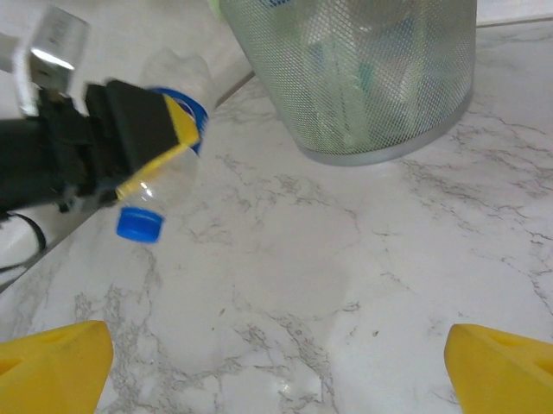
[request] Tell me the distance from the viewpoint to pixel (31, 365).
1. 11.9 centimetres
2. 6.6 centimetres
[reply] 2. 6.6 centimetres
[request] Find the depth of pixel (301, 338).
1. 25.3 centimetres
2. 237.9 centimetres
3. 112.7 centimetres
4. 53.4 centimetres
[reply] 1. 25.3 centimetres
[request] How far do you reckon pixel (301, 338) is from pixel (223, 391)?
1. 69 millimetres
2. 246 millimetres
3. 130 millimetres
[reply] 1. 69 millimetres
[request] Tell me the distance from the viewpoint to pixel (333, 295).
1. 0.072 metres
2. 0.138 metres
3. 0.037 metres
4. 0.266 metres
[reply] 4. 0.266 metres
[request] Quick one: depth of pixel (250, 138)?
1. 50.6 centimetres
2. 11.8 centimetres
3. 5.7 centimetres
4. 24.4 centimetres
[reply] 1. 50.6 centimetres
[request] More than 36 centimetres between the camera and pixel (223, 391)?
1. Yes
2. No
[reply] 2. No
